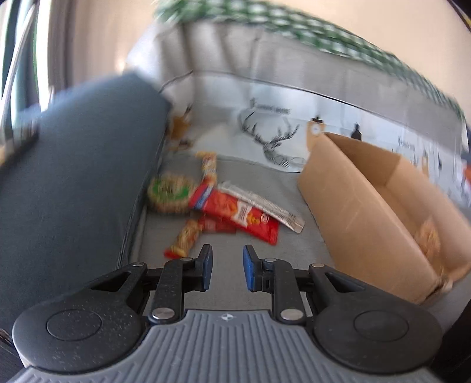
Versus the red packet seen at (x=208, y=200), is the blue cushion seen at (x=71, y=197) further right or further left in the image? Left
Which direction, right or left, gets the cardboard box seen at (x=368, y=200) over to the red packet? Left
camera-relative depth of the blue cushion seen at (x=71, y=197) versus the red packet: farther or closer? Closer
